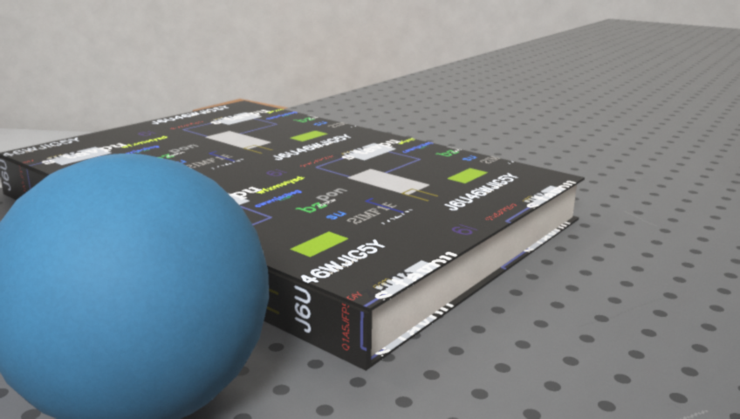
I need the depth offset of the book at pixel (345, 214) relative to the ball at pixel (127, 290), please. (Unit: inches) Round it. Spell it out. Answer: Four inches.
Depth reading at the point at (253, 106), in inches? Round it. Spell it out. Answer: Fourteen inches.
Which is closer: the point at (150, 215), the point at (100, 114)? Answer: The point at (150, 215).
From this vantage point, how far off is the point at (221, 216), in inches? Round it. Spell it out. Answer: Five inches.
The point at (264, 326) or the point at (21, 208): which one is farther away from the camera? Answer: The point at (264, 326).
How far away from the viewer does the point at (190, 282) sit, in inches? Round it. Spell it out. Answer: Five inches.
